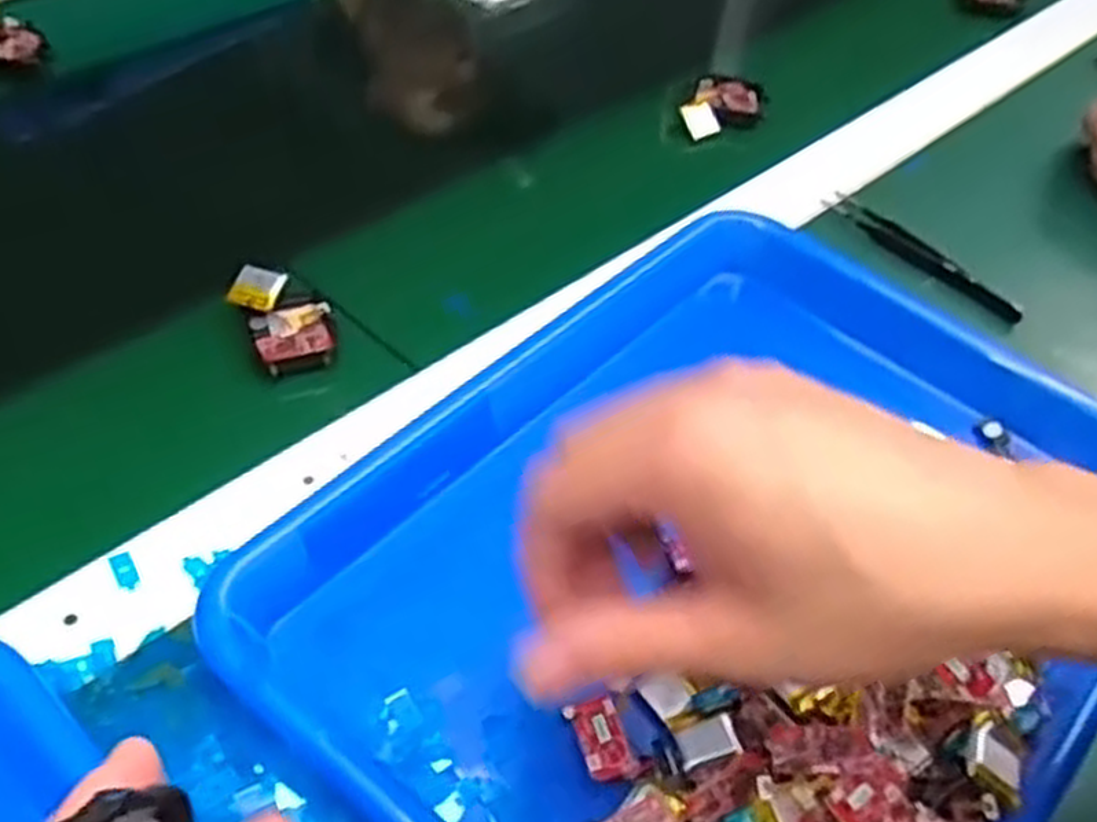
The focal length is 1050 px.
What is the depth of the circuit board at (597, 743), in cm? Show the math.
Edges: (587, 698), (621, 782)
True size parallel to the image plane ≈ 3.0 cm
Apparent size = √((621 − 587)² + (782 − 698)²) = 91 px
Distance from the camera = focal length × true size ÷ apparent size = 1050 × 3.0 ÷ 91 = 34.6 cm
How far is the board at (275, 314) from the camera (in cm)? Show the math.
Edges: (252, 263), (307, 369)
True size parallel to the image plane ≈ 5.2 cm
Apparent size = √((307 − 252)² + (369 − 263)²) = 119 px
Distance from the camera = focal length × true size ÷ apparent size = 1050 × 5.2 ÷ 119 = 45.9 cm
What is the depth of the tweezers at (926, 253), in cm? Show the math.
Edges: (836, 199), (1020, 322)
True size parallel to the image plane ≈ 11.3 cm
Apparent size = √((1020 − 836)² + (322 − 199)²) = 221 px
Distance from the camera = focal length × true size ÷ apparent size = 1050 × 11.3 ÷ 221 = 53.7 cm
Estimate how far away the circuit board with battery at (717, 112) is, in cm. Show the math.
Edges: (679, 109), (764, 109)
True size parallel to the image plane ≈ 5.0 cm
Apparent size = 764 − 679 = 85 px
Distance from the camera = focal length × true size ÷ apparent size = 1050 × 5.0 ÷ 85 = 61.8 cm
